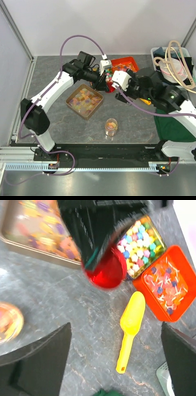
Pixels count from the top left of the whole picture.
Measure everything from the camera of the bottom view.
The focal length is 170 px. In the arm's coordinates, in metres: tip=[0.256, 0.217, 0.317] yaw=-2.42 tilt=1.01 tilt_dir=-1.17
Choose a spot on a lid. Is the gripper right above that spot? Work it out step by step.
Lid: pixel (107, 271)
Spot straight below the gripper: (61, 320)
Offset right in the picture ≈ 0.019 m
Offset up in the picture ≈ 0.067 m
Picture right, in the arm's axes = (cos(yaw), sin(yaw)) = (cos(-2.42), sin(-2.42)) = (-0.751, -0.661)
Picture up, in the arm's axes = (-sin(yaw), cos(yaw)) = (0.661, -0.751)
Move = offset right × picture right + offset up × picture up = 0.019 × (-0.751, -0.661) + 0.067 × (0.661, -0.751) = (0.030, -0.063) m
New position = tip + move = (0.256, 0.217) + (0.030, -0.063) = (0.286, 0.154) m
Length of the move = √(0.030² + (-0.063)²) = 0.070 m
Lined up (within 0.02 m)? 0.070 ≥ 0.02, so no
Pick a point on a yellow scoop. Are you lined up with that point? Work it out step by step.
Yellow scoop: pixel (130, 325)
Spot straight below the gripper: (61, 320)
Offset right in the picture ≈ 0.170 m
Offset up in the picture ≈ -0.017 m
Picture right, in the arm's axes = (cos(yaw), sin(yaw)) = (cos(-2.42), sin(-2.42)) = (-0.751, -0.661)
Picture up, in the arm's axes = (-sin(yaw), cos(yaw)) = (0.661, -0.751)
Move = offset right × picture right + offset up × picture up = 0.170 × (-0.751, -0.661) + (-0.017) × (0.661, -0.751) = (-0.139, -0.100) m
New position = tip + move = (0.256, 0.217) + (-0.139, -0.100) = (0.117, 0.117) m
Length of the move = √((-0.139)² + (-0.100)²) = 0.171 m
Lined up (within 0.02 m)? 0.171 ≥ 0.02, so no
